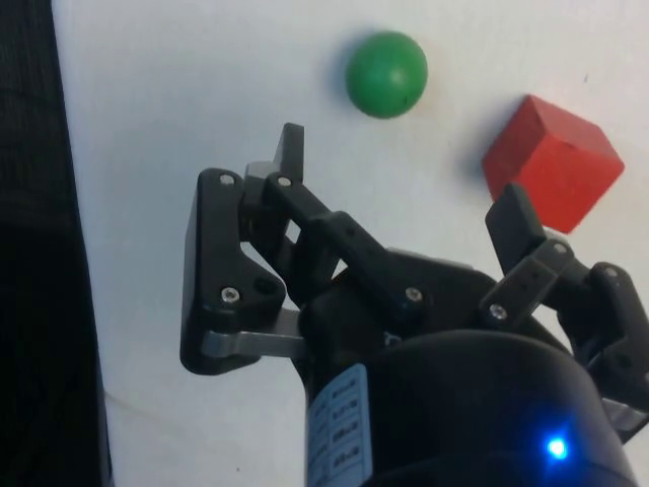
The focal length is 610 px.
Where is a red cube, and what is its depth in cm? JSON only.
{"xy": [549, 149], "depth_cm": 32.1}
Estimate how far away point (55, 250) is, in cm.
139.1
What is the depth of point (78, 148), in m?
0.393
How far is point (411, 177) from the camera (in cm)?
39.1
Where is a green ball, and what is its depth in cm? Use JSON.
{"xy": [388, 68], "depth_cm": 30.9}
